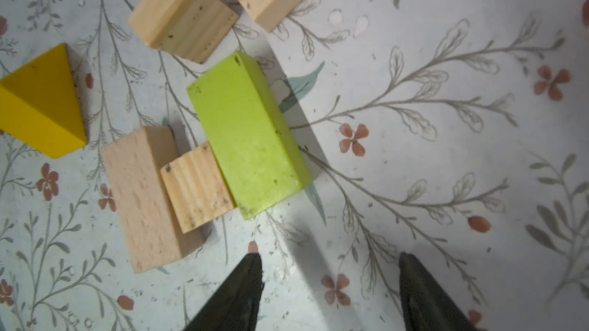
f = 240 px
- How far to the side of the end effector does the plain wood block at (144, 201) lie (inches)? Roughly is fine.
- 3in to the left
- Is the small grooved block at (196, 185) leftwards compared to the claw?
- Yes
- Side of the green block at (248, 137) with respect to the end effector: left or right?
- Left
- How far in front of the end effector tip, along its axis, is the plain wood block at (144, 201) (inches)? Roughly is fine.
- 1in
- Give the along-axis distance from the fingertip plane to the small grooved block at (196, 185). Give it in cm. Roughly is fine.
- 2cm
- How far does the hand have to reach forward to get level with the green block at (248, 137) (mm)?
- 26mm
